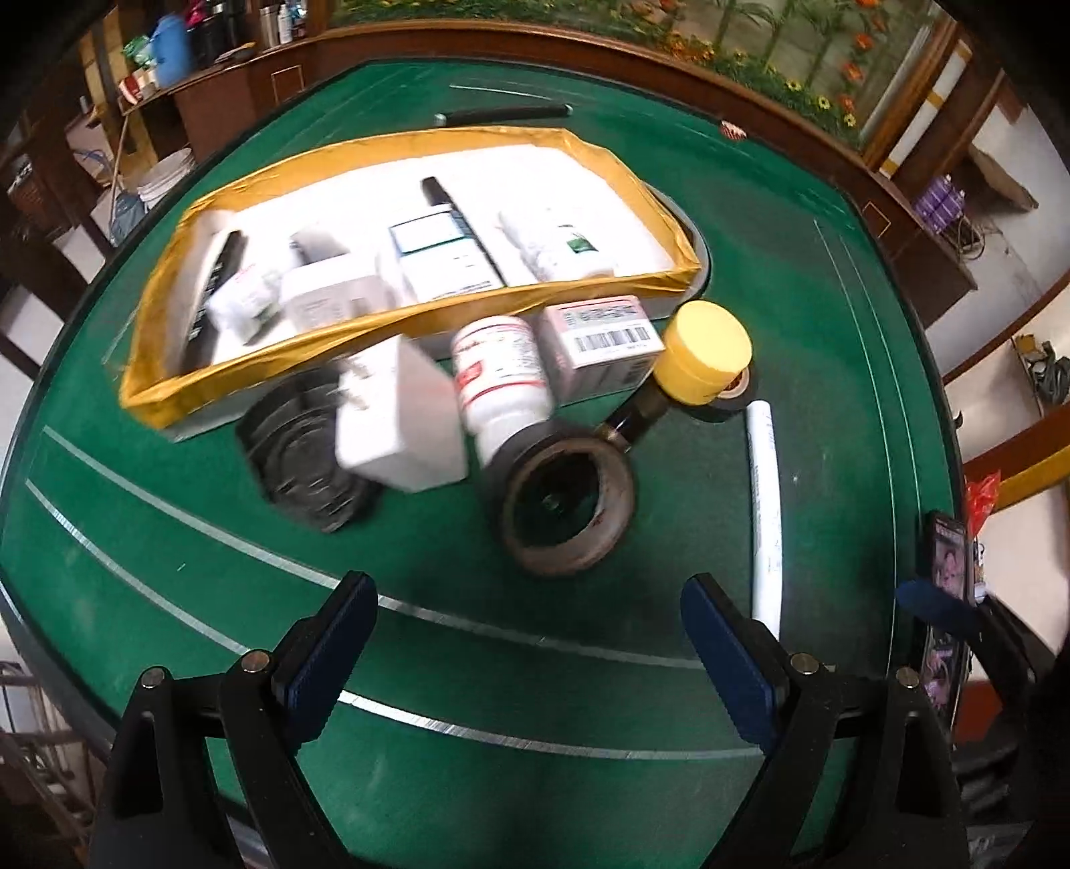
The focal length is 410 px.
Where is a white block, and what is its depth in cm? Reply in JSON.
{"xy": [399, 420], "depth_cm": 11.8}
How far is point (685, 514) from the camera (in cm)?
17.3
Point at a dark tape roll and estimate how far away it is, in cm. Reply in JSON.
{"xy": [559, 486], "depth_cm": 15.4}
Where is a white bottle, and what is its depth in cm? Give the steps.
Location: (503, 394)
Opposite edges: (458, 400), (544, 374)
Size in the image = √((544 - 458)² + (400 - 374)²) = 90 px
Actual size ≈ 3.4 cm
Depth = focal length · actual size / size in the image = 410 · 3.4 / 90 = 15.5 cm
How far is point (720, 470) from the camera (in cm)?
18.4
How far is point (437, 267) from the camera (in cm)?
15.8
